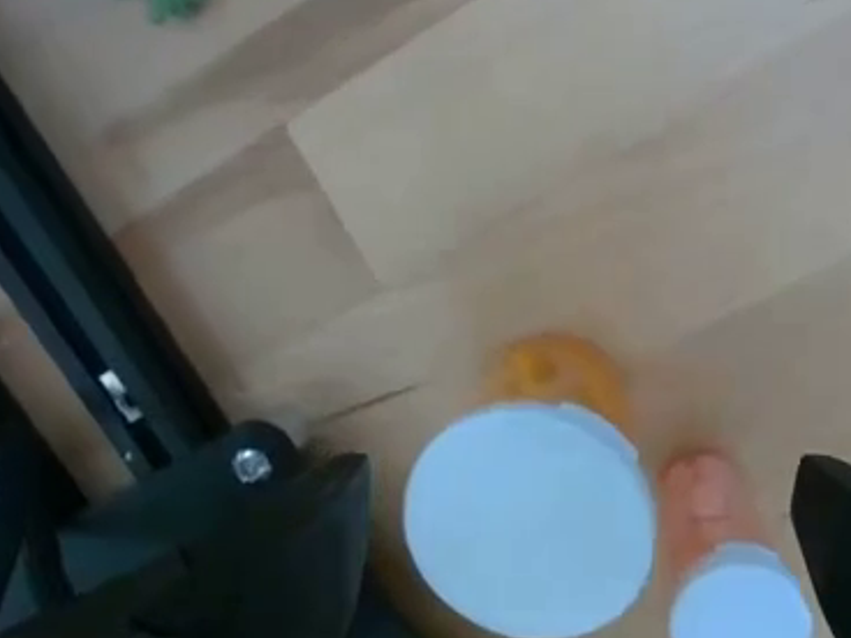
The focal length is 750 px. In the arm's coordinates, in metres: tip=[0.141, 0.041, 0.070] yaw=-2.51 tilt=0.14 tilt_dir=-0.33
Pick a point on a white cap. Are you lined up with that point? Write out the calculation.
White cap: at (528, 521)
Spot straight below the gripper: (580, 454)
Error right in the picture ≈ -0.009 m
Error up in the picture ≈ -0.014 m
Picture right, in the arm's axes = (cos(yaw), sin(yaw)) = (cos(-2.51), sin(-2.51)) = (-0.807, -0.590)
Picture up, in the arm's axes = (-sin(yaw), cos(yaw)) = (0.590, -0.807)
Move = error right × picture right + error up × picture up = -0.009 × (-0.807, -0.590) + (-0.014) × (0.590, -0.807) = (-0.001, 0.017) m
Goal = tip + move = (0.141, 0.041) + (-0.001, 0.017) = (0.140, 0.058) m
Length of the move = √((-0.001)² + 0.017²) = 0.017 m
Lined up (within 0.02 m)? 0.017 < 0.02, so yes
